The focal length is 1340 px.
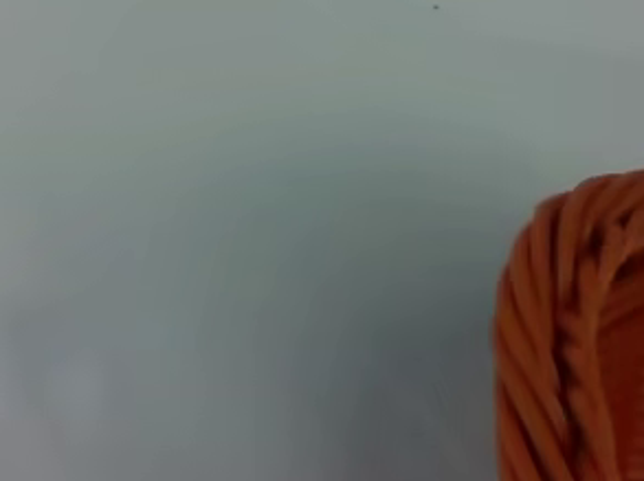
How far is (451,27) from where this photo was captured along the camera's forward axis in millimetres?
363

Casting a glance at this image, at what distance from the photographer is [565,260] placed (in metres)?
0.216

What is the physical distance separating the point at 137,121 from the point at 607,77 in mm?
128

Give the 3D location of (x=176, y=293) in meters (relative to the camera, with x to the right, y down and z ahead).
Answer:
(-0.033, 0.012, 0.304)

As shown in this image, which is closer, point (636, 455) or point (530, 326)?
point (530, 326)

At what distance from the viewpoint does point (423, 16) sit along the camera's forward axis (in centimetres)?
36.3

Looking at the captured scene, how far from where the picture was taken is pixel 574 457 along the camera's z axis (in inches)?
7.93

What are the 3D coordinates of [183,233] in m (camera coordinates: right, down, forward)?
(-0.032, -0.002, 0.313)

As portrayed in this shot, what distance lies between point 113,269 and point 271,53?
7.8 centimetres

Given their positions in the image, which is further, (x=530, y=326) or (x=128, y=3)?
(x=128, y=3)

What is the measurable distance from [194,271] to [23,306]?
0.130ft

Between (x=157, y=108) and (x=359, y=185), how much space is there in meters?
0.054

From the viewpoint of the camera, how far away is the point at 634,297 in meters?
0.246

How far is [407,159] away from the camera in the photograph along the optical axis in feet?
1.104

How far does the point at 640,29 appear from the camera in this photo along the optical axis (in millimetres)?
376

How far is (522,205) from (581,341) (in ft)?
0.433

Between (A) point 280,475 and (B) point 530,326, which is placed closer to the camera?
(B) point 530,326

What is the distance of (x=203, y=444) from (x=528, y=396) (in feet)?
0.325

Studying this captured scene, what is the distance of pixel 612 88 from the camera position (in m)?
0.362

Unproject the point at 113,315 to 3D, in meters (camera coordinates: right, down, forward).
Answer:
(-0.047, 0.017, 0.298)

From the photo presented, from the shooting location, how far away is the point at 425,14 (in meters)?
0.364
